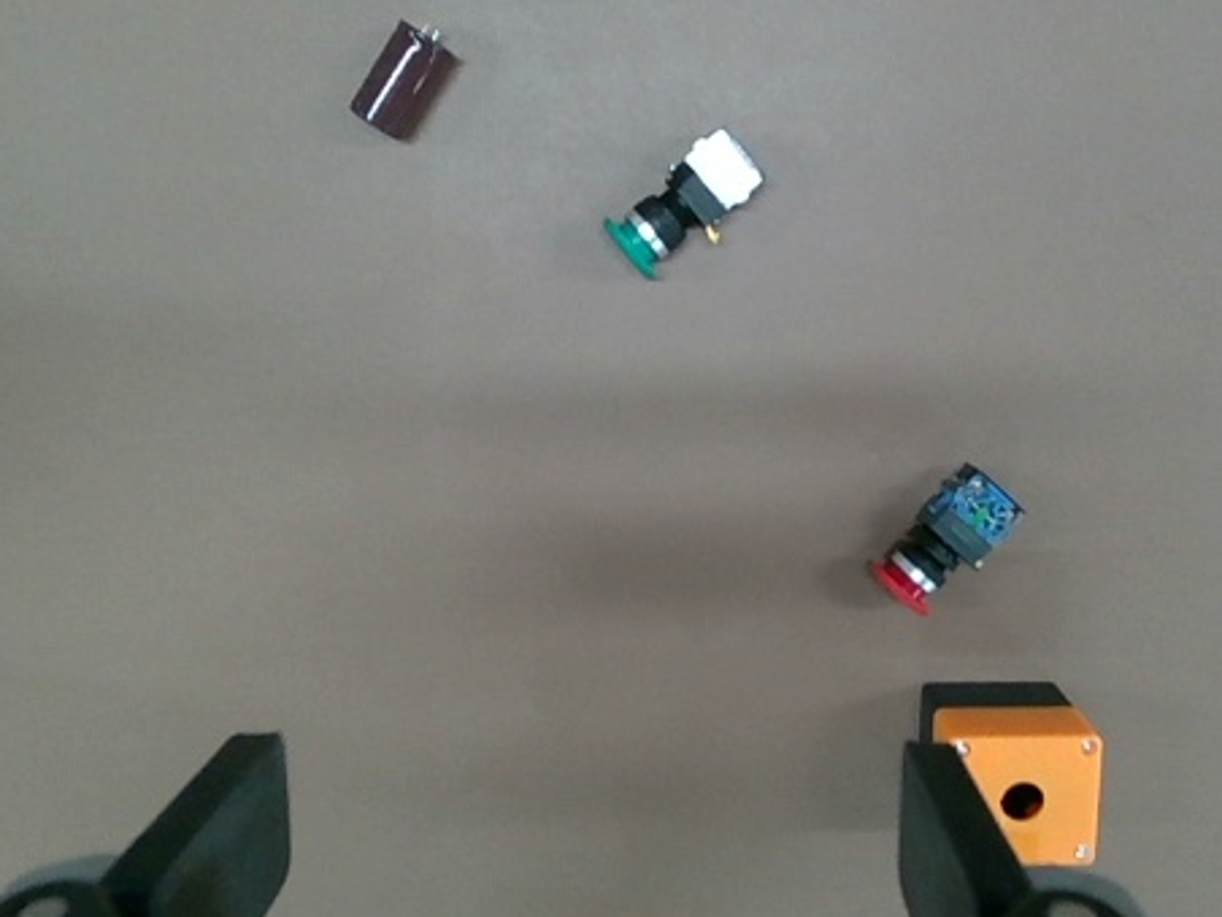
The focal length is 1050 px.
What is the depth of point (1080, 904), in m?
0.106
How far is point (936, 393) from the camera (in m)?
0.554
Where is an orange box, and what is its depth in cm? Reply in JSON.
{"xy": [1017, 772], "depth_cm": 52.1}
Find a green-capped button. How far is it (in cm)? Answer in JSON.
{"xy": [682, 212], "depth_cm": 51.8}
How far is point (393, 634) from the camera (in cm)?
57.9
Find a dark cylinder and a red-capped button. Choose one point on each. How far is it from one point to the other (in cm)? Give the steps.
Dark cylinder: pixel (404, 79), depth: about 50.8 cm
Red-capped button: pixel (942, 539), depth: about 54.1 cm
Offset in the image plane: about 35.4 cm
Depth offset = 54.1 - 50.8 = 3.3 cm
Distance = sqrt(offset in the image plane^2 + depth offset^2) = sqrt(35.4^2 + 3.3^2) = 35.6 cm
